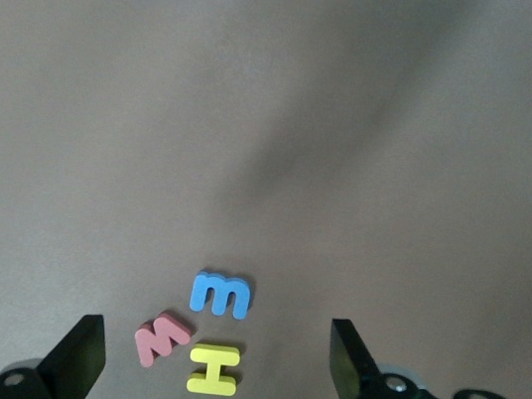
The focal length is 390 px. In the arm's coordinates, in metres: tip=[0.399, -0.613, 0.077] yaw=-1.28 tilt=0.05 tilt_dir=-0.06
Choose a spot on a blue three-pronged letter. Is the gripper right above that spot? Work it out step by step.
Blue three-pronged letter: at (219, 294)
Spot straight below the gripper: (223, 286)
Offset right in the picture ≈ -0.003 m
Offset up in the picture ≈ -0.005 m
Picture right, in the arm's axes = (cos(yaw), sin(yaw)) = (cos(-1.28), sin(-1.28)) = (0.287, -0.958)
Picture up, in the arm's axes = (-sin(yaw), cos(yaw)) = (0.958, 0.287)
Move = offset right × picture right + offset up × picture up = -0.003 × (0.287, -0.958) + (-0.005) × (0.958, 0.287) = (-0.006, 0.001) m
New position = tip + move = (0.399, -0.613) + (-0.006, 0.001) = (0.393, -0.612) m
Distance to move = √((-0.006)² + 0.001²) = 0.006 m
Lined up (within 0.02 m)? 0.006 < 0.02, so yes
